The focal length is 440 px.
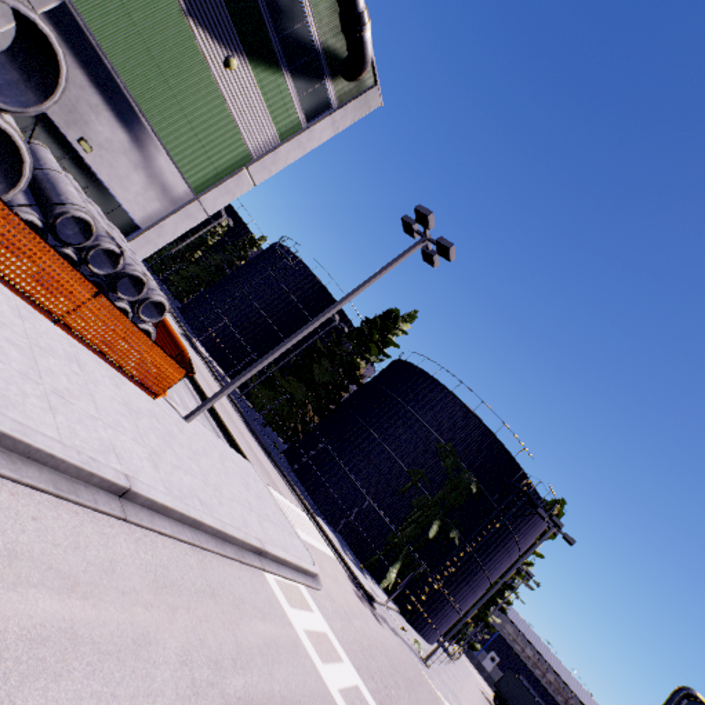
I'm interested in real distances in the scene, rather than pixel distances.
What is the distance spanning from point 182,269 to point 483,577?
45421mm

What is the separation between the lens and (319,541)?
21254mm

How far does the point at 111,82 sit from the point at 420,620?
32.2 metres

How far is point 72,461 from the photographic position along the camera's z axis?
6033 millimetres

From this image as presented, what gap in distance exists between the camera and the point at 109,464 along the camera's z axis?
696 cm

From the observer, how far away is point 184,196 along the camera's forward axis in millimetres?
18620

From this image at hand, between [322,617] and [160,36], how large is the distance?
19.0 meters

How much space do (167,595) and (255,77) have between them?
18130 mm

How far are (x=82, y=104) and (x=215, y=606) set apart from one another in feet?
52.3

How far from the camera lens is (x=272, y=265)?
4373cm

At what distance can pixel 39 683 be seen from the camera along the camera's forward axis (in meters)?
3.73

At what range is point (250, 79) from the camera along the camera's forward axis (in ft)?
57.2

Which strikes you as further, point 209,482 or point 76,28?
point 76,28

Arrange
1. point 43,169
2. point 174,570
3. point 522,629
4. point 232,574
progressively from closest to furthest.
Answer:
point 174,570
point 232,574
point 43,169
point 522,629

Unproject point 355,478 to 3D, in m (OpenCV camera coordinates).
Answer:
(0.25, 8.48, 29.90)

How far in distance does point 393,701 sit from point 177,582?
31.7 ft

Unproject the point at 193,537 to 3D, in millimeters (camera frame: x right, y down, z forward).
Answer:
(-2921, 3428, 8352)

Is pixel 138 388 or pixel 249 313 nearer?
pixel 138 388

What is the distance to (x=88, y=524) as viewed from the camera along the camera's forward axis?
589cm

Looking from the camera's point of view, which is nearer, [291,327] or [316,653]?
[316,653]

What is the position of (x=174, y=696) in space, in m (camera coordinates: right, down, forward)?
(-1.96, 3.80, 5.00)

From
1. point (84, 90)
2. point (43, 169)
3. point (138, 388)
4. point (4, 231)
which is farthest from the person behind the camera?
point (84, 90)

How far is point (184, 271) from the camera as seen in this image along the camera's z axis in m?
50.2
